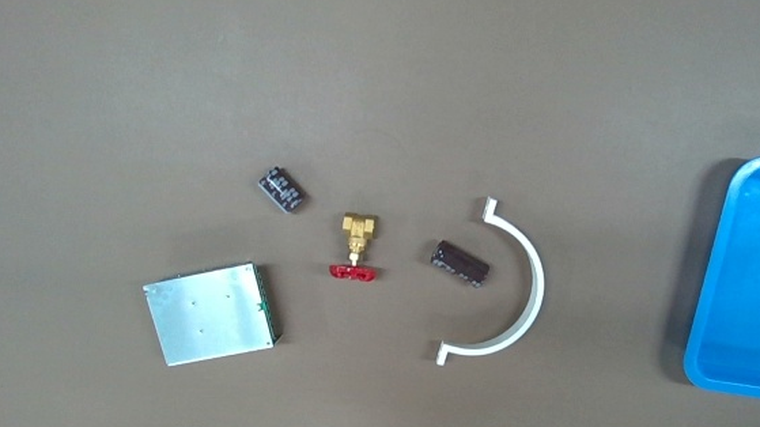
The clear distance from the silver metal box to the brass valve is 10.1 cm.
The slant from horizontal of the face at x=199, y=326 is 1°.
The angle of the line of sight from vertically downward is 7°.
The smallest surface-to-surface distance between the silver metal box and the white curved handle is 18.3 cm.
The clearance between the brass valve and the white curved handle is 11.2 cm.
